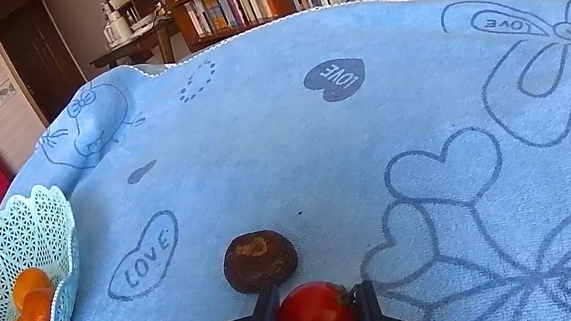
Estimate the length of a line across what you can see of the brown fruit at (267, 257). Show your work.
Real size ≈ 4.0 cm
Edges: (224, 272), (294, 248)
Size in the image = √((294 - 224)² + (272 - 248)²) = 74 px
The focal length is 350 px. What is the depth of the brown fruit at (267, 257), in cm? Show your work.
Depth = focal length × real size / size in the image = 350 × 4.0 / 74 = 18.9 cm
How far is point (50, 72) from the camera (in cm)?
385.0
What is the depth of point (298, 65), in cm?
36.2
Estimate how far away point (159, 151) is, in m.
0.349
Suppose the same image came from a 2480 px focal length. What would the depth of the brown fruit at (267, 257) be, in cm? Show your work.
Depth = focal length × real size / size in the image = 2480 × 4.0 / 74 = 134.1 cm
